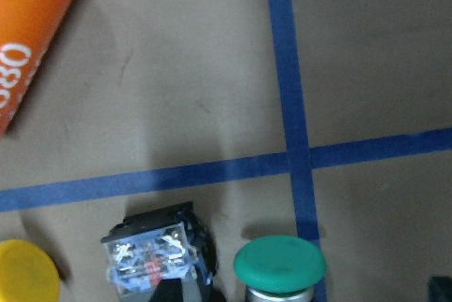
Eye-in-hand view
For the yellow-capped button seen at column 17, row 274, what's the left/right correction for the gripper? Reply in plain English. 0.118 m to the left, more or less.
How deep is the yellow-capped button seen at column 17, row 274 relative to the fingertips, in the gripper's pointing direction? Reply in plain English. I'd say 0.017 m.
